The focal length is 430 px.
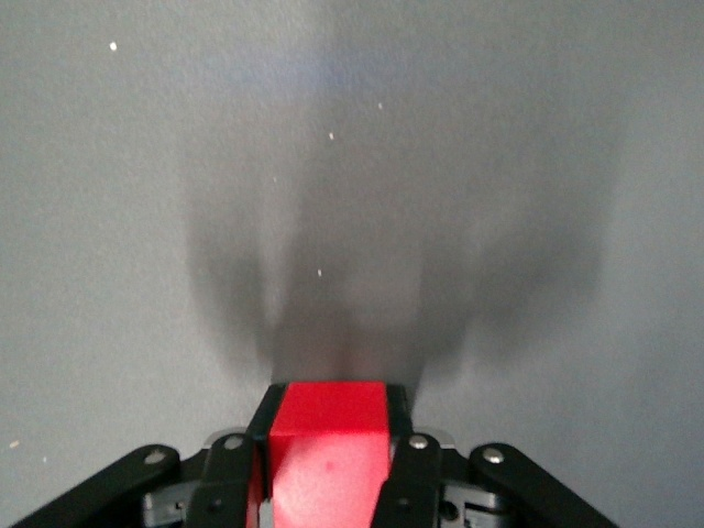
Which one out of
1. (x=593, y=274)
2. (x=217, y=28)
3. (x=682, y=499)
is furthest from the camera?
(x=682, y=499)

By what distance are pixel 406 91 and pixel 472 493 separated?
0.114 m

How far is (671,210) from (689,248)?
0.051ft

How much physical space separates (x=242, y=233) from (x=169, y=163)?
32 millimetres

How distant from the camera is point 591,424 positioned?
0.161 metres

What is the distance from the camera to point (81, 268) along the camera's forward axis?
143mm

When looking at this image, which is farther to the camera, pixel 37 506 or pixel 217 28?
pixel 37 506

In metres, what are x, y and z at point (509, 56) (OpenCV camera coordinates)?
(0.048, -0.064, 0.130)

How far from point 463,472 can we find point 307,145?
0.344ft

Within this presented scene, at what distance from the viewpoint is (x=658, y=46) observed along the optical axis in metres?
0.130

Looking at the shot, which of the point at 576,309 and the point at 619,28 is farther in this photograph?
the point at 576,309

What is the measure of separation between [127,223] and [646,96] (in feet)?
0.566

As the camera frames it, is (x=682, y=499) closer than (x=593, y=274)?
No

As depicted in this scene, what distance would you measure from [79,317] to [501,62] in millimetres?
163

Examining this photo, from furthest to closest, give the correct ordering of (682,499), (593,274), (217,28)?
(682,499) > (593,274) > (217,28)

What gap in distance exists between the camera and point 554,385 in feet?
0.513

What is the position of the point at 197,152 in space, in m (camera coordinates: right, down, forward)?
(-0.050, -0.036, 0.135)

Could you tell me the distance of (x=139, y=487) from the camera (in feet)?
0.329

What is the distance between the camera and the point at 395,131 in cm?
13.5

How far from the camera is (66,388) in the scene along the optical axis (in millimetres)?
153

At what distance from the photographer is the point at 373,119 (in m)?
0.134

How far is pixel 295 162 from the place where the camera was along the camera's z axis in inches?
5.36

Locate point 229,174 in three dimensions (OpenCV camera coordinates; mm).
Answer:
(-40, -29, 137)
